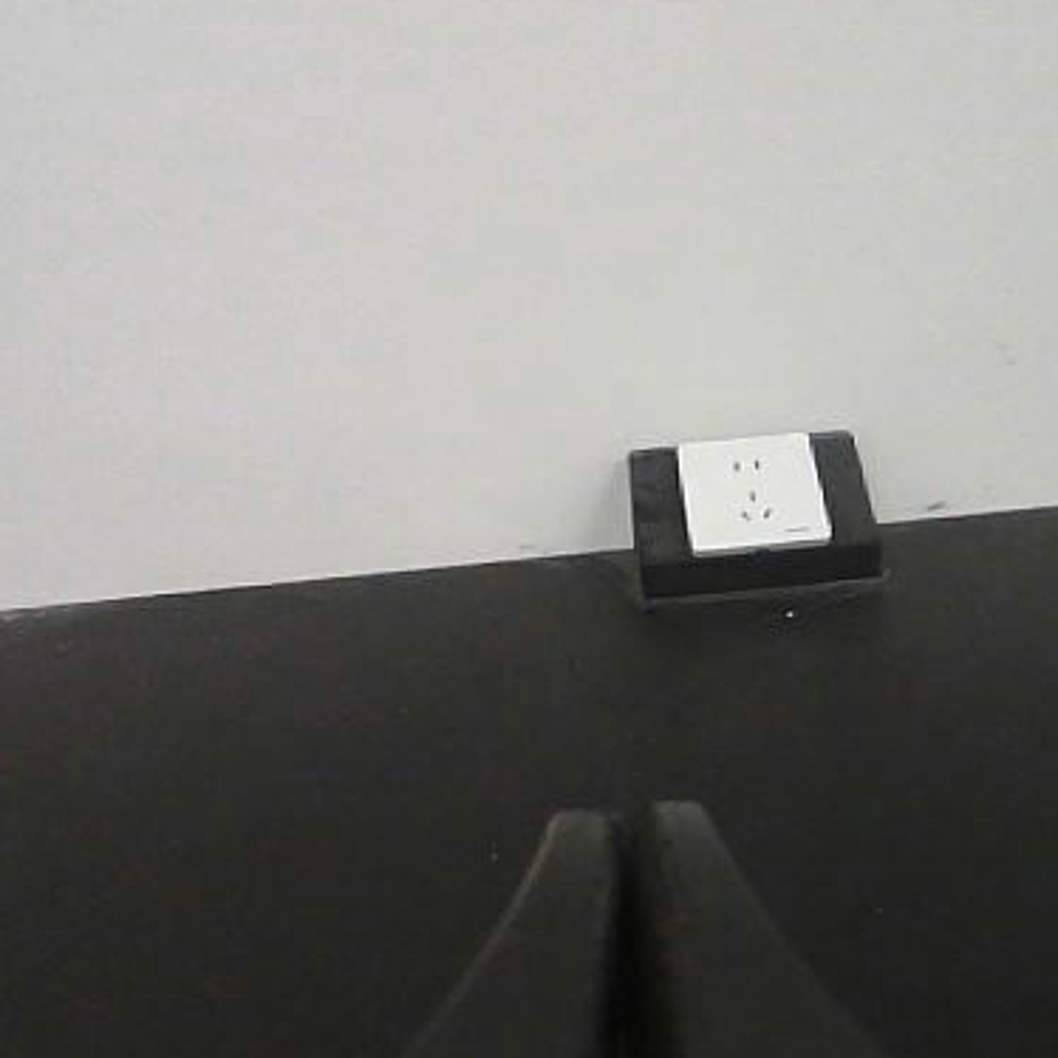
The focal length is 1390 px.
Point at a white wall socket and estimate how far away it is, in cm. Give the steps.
Location: (753, 493)
Edges: (682, 501), (820, 486)
Span in pixels = sqrt((820 - 682)^2 + (501 - 486)^2) = 139 px
Actual span: about 8.6 cm
Distance = focal length * actual span / span in pixels = 1390 * 8.6 / 139 = 86.0 cm
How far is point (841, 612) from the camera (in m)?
0.804
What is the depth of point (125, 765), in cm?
70.5
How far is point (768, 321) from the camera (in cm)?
87.5
